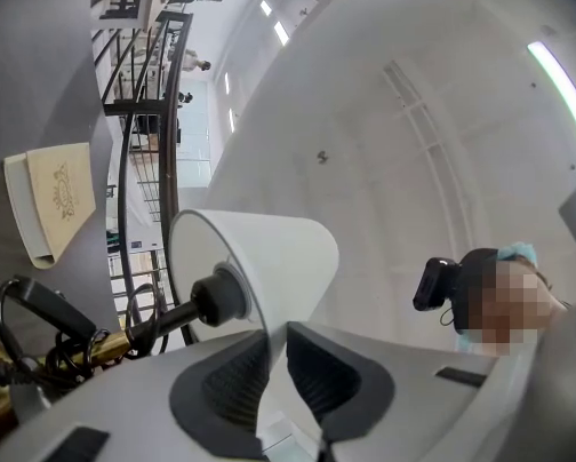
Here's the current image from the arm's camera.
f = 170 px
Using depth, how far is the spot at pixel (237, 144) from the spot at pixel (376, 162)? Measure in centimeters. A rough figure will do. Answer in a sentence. The estimated distance from the spot at pixel (376, 162) to the spot at pixel (237, 144) is 236 cm.
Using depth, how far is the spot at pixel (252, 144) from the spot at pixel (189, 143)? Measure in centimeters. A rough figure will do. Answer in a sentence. The estimated distance from the spot at pixel (189, 143) to the spot at pixel (252, 144) is 254 cm.
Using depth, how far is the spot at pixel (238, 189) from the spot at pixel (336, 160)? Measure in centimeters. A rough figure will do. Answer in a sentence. The estimated distance from the spot at pixel (336, 160) to the spot at pixel (238, 189) is 285 cm.
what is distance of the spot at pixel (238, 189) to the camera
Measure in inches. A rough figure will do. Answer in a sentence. In camera coordinates, the spot at pixel (238, 189) has a depth of 180 in.
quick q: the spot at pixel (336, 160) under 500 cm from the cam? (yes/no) Yes
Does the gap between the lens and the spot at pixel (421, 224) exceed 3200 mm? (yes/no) No
